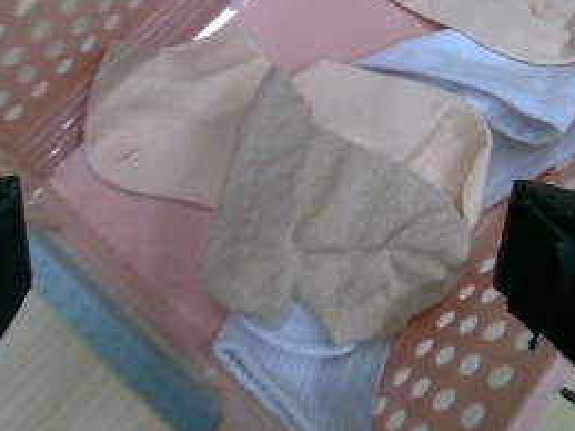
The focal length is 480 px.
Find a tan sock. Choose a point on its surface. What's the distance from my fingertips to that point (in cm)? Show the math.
Where the fingertips would meet: pixel (258, 201), depth ≈ 11.4 cm
Tan sock: pixel (336, 232), depth ≈ 19.5 cm
Forward = object depth - fingertip depth = 19.5 - 11.4 = 8.1 cm
Right of the fingertips ≈ 3.8 cm
Down from the fingertips ≈ 1.8 cm
Total distance = √(forward² + right² + down²) = √(8.1² + 3.8² + 1.8²) = 9.1 cm
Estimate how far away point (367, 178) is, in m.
0.20
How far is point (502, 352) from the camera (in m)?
0.16
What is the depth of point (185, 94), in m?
0.23
